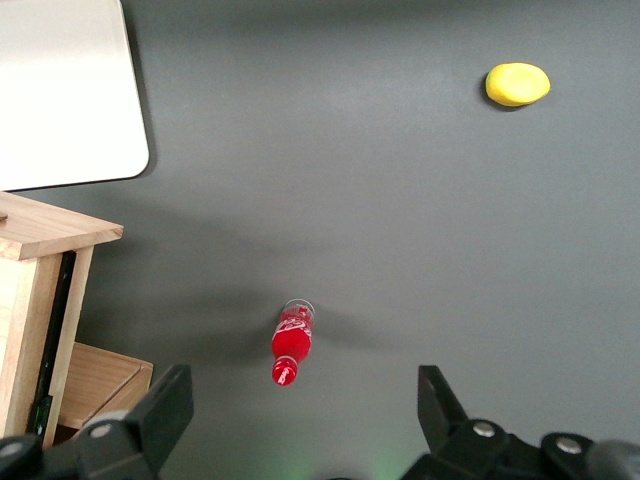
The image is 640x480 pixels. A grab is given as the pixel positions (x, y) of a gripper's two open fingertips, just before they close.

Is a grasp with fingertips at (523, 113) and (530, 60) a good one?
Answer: Yes

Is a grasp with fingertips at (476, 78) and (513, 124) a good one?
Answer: No

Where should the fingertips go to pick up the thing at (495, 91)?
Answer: [[511, 113], [519, 59]]

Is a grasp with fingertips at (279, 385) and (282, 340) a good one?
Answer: Yes

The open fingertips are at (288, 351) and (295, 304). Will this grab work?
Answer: No

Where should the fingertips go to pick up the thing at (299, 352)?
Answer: [[259, 372], [314, 359]]

